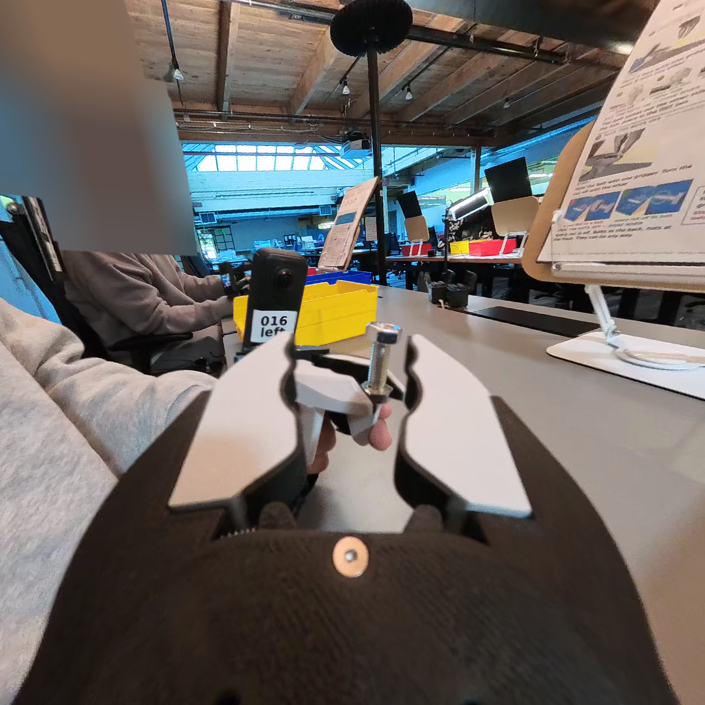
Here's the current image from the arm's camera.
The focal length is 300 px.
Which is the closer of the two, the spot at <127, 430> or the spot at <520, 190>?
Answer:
spot at <127, 430>
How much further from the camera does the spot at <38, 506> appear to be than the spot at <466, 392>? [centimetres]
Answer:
9.5
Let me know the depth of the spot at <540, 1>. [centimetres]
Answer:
237.6
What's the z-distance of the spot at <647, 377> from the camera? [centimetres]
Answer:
38.0
